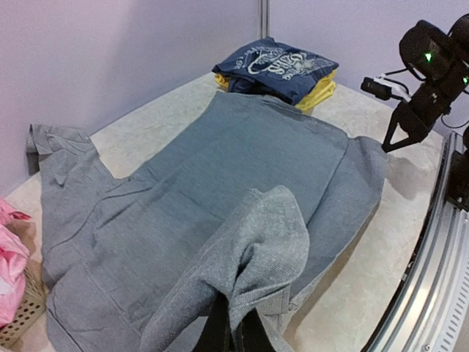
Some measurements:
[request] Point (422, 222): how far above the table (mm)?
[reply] About 0 mm.
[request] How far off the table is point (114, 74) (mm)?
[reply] About 112 mm.
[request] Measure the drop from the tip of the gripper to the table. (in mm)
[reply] About 233 mm.
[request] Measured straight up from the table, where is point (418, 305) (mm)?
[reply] About 0 mm.
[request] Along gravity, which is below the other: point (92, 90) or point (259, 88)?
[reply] Point (259, 88).
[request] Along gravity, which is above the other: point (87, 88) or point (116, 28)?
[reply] Point (116, 28).
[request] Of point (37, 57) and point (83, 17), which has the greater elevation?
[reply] Point (83, 17).
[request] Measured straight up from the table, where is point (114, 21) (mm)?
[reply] About 245 mm.
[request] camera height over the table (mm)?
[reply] About 337 mm.
